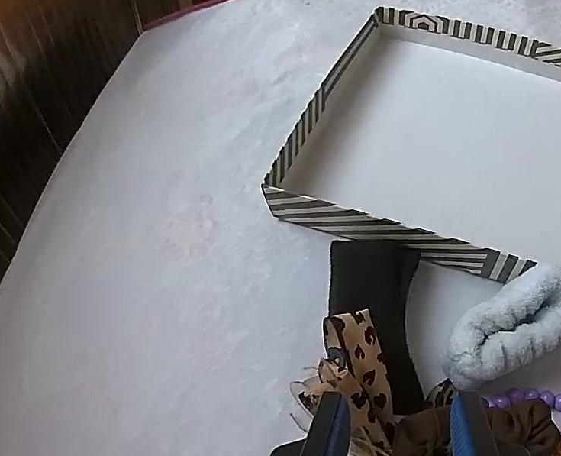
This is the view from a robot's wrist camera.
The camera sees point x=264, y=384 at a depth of 251 millimeters.
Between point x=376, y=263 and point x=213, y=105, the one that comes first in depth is point x=376, y=263.
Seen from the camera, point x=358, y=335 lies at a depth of 198 millimeters.
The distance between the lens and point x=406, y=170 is 334 millimeters.
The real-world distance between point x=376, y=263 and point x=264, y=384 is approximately 93 millimeters.
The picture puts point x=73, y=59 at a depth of 548 millimeters.
